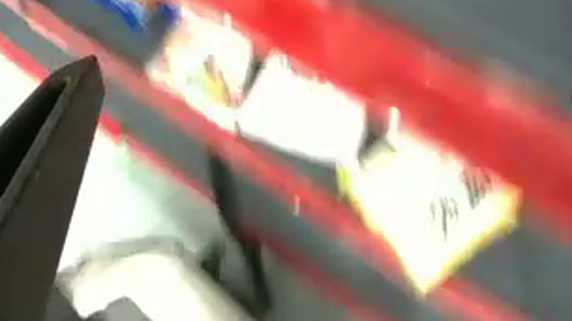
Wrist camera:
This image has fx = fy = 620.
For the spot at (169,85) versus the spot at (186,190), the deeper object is the spot at (186,190).
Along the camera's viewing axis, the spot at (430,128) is 22.0 centimeters out.
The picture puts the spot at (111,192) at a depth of 122.0 centimeters.
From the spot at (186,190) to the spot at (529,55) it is 103.8 centimeters.
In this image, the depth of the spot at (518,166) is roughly 20.6 centimeters.
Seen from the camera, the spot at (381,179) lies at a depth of 59.4 centimeters.
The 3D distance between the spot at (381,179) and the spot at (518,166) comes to 38.9 centimeters.
